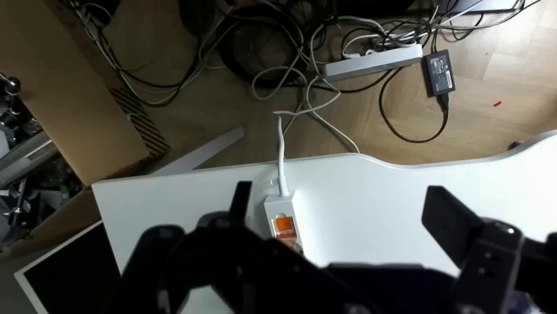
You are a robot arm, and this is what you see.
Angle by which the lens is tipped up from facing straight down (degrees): 20
